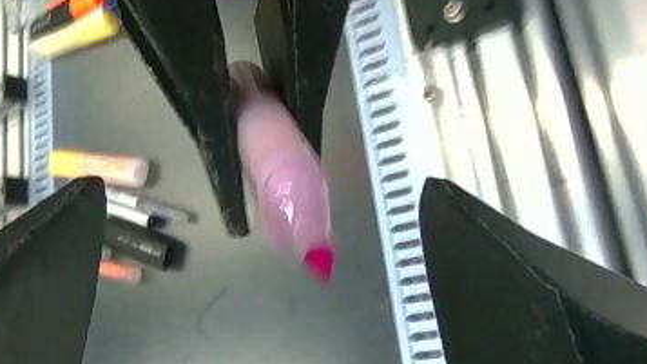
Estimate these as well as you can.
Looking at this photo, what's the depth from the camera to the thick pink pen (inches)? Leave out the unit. 6.2
